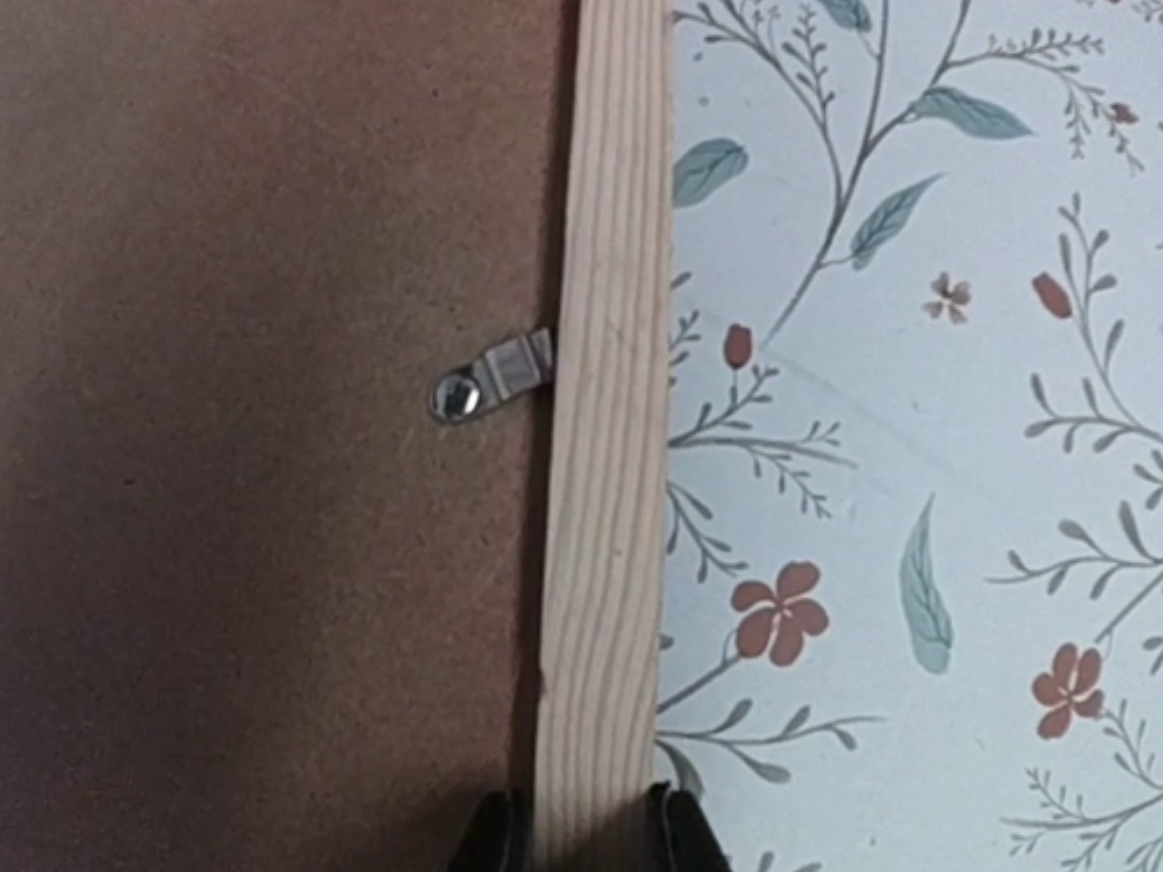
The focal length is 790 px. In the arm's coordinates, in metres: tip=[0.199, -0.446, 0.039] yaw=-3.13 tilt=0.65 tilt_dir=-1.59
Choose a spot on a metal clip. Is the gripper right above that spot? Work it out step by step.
Metal clip: at (515, 366)
Where the gripper would land: (583, 767)
Error right in the picture ≈ -0.010 m
Error up in the picture ≈ 0.063 m
Picture right, in the arm's axes = (cos(yaw), sin(yaw)) = (cos(-3.13), sin(-3.13)) = (-1.000, -0.012)
Picture up, in the arm's axes = (-sin(yaw), cos(yaw)) = (0.012, -1.000)
Move = error right × picture right + error up × picture up = -0.010 × (-1.000, -0.012) + 0.063 × (0.012, -1.000) = (0.011, -0.063) m
Goal = tip + move = (0.199, -0.446) + (0.011, -0.063) = (0.210, -0.509) m
Length of the move = √(0.011² + (-0.063)²) = 0.064 m
Lined up (within 0.02 m)? 0.064 ≥ 0.02, so no
